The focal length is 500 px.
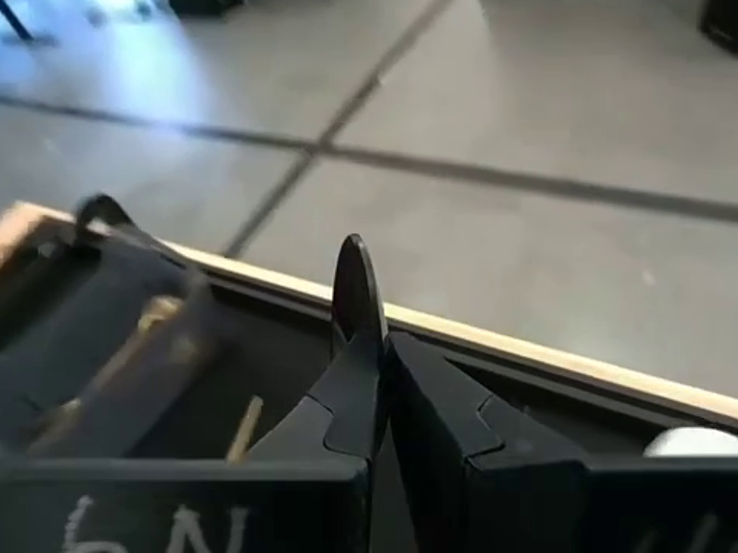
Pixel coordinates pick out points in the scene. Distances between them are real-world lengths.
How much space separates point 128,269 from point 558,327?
3.595 ft

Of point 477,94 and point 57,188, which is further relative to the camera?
point 57,188

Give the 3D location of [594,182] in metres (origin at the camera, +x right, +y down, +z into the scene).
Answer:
(0.698, -0.295, 1.583)

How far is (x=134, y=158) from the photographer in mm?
2258

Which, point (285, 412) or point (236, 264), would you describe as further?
point (236, 264)

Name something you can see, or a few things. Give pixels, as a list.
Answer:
- bowl (704, 444)
- dark bin (103, 354)

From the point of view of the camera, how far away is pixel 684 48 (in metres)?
1.903

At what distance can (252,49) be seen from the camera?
268.8 cm

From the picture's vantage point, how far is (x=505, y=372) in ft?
1.164

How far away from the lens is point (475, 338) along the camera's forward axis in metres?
0.378

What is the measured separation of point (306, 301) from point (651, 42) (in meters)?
2.129

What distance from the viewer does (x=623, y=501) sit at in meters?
0.035

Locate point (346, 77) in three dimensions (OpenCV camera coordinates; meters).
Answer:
(-0.105, -0.918, 2.291)

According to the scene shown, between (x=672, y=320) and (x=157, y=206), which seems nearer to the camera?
(x=672, y=320)

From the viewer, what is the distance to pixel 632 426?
0.325m

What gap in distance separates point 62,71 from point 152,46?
68.3 cm

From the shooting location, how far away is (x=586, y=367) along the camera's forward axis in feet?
1.146

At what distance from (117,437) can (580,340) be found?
44.69 inches
